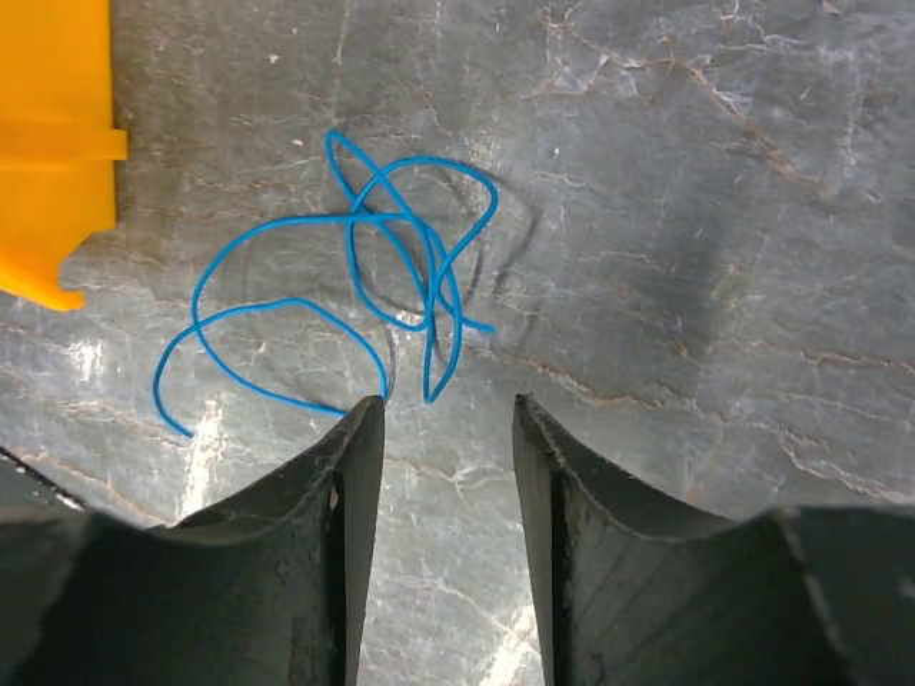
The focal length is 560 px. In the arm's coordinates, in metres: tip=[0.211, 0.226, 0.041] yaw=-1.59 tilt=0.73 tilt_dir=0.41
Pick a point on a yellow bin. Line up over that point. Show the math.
Yellow bin: pixel (62, 143)
Spot straight below the gripper: (479, 381)
Gap right in the picture ≈ -0.126 m
Gap up in the picture ≈ 0.075 m
Picture right, in the arm's axes = (cos(yaw), sin(yaw)) = (cos(-1.59), sin(-1.59)) = (-0.019, -1.000)
Picture up, in the arm's axes = (-sin(yaw), cos(yaw)) = (1.000, -0.019)
Move = gap right * picture right + gap up * picture up = -0.126 * (-0.019, -1.000) + 0.075 * (1.000, -0.019) = (0.077, 0.125) m
New position = tip + move = (0.211, 0.226) + (0.077, 0.125) = (0.288, 0.351) m
Distance to move = sqrt(0.077^2 + 0.125^2) = 0.147 m
Lined up to begin with (within 0.02 m)? 0.147 >= 0.02, so no
